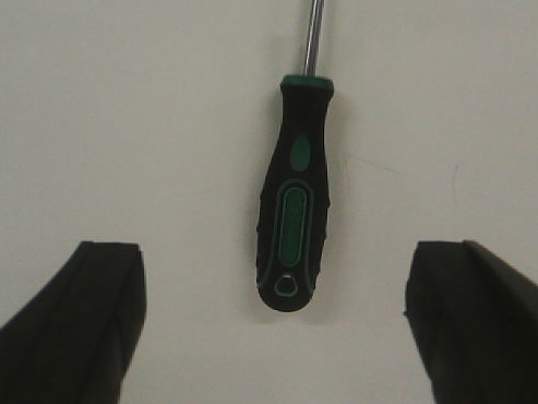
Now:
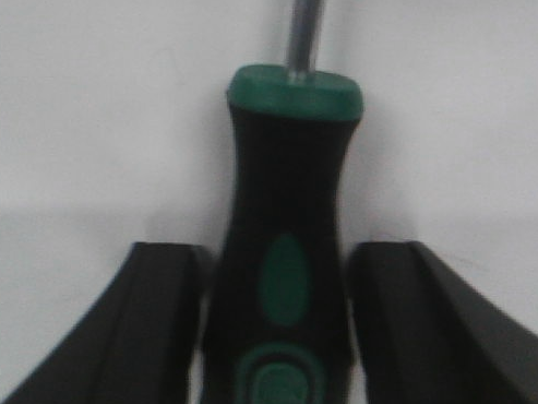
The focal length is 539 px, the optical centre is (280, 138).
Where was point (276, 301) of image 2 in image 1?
[292, 172]
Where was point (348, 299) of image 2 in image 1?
[322, 180]
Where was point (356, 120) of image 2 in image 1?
[320, 103]
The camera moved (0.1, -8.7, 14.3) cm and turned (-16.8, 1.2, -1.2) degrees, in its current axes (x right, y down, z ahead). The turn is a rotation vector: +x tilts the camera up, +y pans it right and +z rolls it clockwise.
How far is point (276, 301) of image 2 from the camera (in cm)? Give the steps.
In image 1: (292, 172)
Lens distortion: small
Without the rotation = (292, 172) rotated by (16.8, -1.2, 1.2) degrees = (282, 12)
Shift in y = 12 − 301 = -289 px
Pixels from centre = 12 − 138 = -126 px
Depth = (focal length × move down − pixels from centre × move ahead) / shift = (539 × (-8.7) − (-126) × 14.3) / (-289) = (-4689.3 − (-1801.8)) / (-289) = -2887.5 / (-289) = 10.0 cm
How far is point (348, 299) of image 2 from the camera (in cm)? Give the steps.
In image 1: (322, 180)
Lens distortion: small
Without the rotation = (322, 180) rotated by (16.8, -1.2, 1.2) degrees = (312, 21)
Shift in y = 21 − 299 = -278 px
Pixels from centre = 21 − 138 = -117 px
Depth = (focal length × move down − pixels from centre × move ahead) / shift = (539 × (-8.7) − (-117) × 14.3) / (-278) = (-4689.3 − (-1673.1)) / (-278) = -3016.2 / (-278) = 10.8 cm
